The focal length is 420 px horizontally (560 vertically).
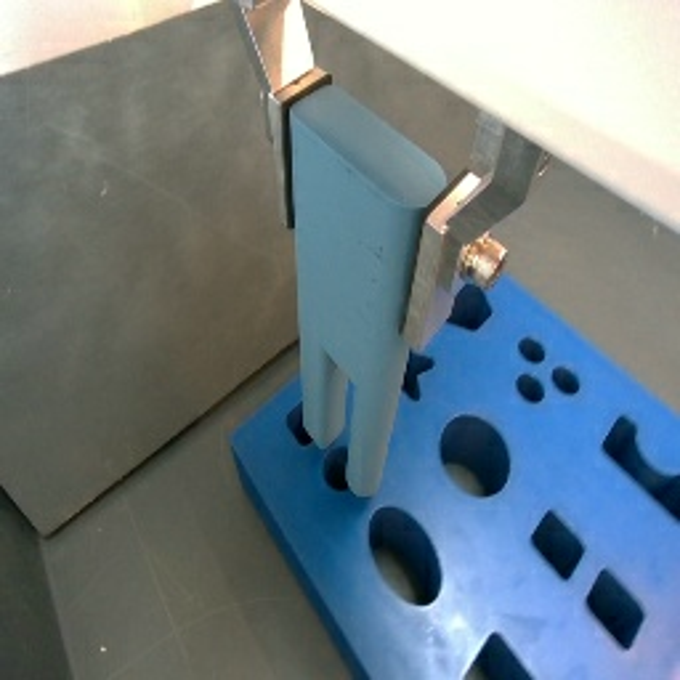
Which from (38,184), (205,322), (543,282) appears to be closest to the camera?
(38,184)

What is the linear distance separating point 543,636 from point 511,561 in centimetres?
2.9

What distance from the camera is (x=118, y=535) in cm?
28.6

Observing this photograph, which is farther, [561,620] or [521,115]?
[561,620]

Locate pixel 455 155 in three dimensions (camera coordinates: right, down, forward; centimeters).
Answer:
(13.1, -14.9, 43.8)

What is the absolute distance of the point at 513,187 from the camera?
97 mm

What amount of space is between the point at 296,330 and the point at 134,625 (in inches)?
7.76

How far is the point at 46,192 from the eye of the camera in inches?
10.34

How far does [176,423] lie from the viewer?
316 mm

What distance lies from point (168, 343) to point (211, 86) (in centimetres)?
14.7

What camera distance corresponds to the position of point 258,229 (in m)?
0.334

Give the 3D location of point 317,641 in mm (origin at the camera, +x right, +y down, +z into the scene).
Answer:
(-9, 137, 253)

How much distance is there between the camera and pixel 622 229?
44.8 centimetres

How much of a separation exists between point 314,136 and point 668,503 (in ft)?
0.949

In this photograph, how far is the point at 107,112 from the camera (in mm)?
277

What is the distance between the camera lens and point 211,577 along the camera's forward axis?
0.893 feet

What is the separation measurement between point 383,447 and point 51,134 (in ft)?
0.829

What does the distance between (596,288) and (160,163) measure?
401mm

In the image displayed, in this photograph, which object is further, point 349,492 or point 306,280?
point 349,492

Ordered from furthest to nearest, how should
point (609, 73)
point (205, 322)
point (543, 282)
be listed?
point (543, 282) → point (205, 322) → point (609, 73)

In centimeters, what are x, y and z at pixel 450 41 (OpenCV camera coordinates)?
(2.2, -4.2, 7.6)

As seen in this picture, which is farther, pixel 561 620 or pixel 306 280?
pixel 561 620

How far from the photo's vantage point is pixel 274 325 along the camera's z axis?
0.349m
